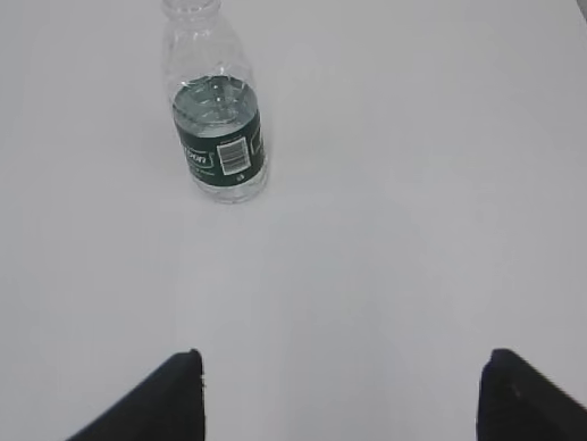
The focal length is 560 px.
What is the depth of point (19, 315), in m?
0.382
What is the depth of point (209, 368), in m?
0.363
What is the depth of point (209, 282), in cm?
40.0
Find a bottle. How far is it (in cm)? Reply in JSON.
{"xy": [217, 108], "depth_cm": 35.8}
